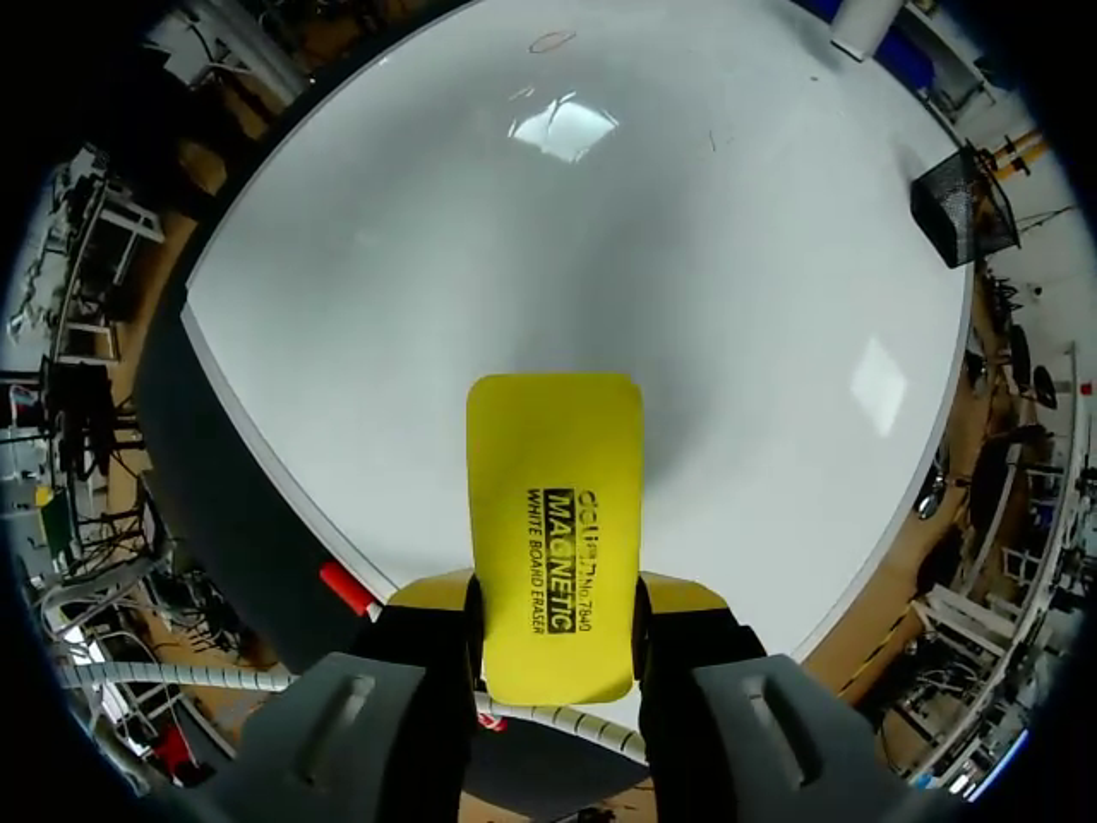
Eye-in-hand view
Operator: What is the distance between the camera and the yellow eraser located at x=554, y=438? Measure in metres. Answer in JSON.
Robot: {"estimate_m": 0.092}
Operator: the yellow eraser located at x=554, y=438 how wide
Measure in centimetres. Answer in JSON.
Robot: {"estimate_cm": 4.3}
